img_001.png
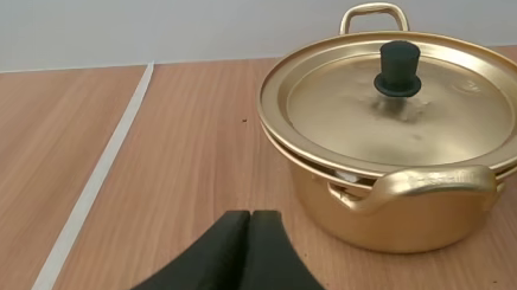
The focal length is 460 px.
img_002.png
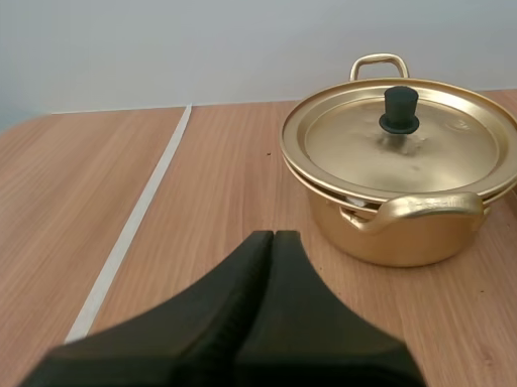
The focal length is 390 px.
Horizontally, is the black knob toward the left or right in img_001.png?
right

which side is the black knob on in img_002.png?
right

